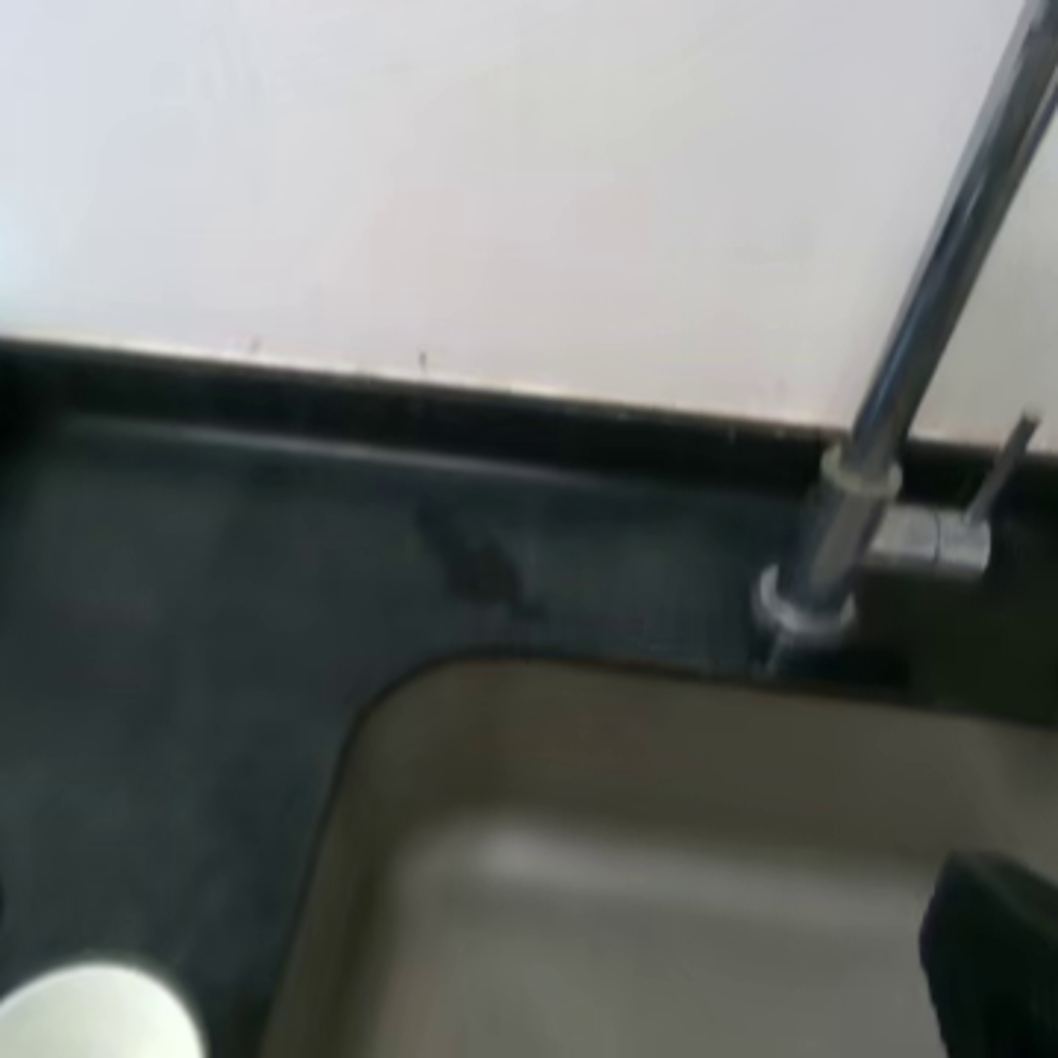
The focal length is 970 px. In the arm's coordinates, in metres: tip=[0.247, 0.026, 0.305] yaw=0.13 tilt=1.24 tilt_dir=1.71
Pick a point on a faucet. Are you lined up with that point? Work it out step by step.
Faucet: at (936, 351)
Spot straight below the gripper: below the image
Gap right in the image ≈ 0.187 m
Gap up in the image ≈ 0.285 m
Image right, in the arm's axes = (cos(yaw), sin(yaw)) = (cos(0.13), sin(0.13)) = (0.992, 0.130)
Image up, in the arm's axes = (-sin(yaw), cos(yaw)) = (-0.130, 0.992)
Move = gap right × image right + gap up × image up = 0.187 × (0.992, 0.130) + 0.285 × (-0.130, 0.992) = (0.148, 0.307) m
New position = tip + move = (0.247, 0.026) + (0.148, 0.307) = (0.395, 0.333) m
Length of the move = √(0.148² + 0.307²) = 0.341 m
Lined up (within 0.02 m)? 0.341 ≥ 0.02, so no
